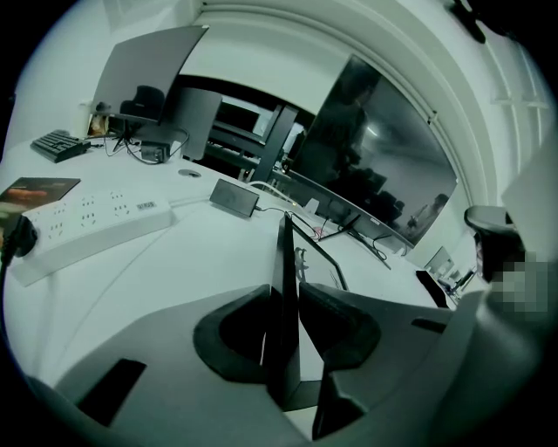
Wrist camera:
Question: Is the distance from the camera to point 339,160 greater than the distance to point 312,118? Return JSON.
Answer: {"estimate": false}

Question: Which is at a greater distance from the camera, point 187,176 or point 243,141? Return JSON.
Answer: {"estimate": "point 243,141"}

Question: I'm wondering how far point 354,257 is from point 164,177. Measure in centimeters. Round it. Return JSON.
Answer: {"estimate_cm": 53}

Question: So how far away from us is point 164,177 in this picture? Measure in centimeters. Round it. Return JSON.
Answer: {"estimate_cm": 24}

Question: Depth to point 319,232, please. Measure in centimeters. Round it. Return JSON.
Answer: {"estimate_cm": 37}

Question: What is the depth value of point 354,257? Measure in centimeters. Round it. Return JSON.
Answer: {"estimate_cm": 33}

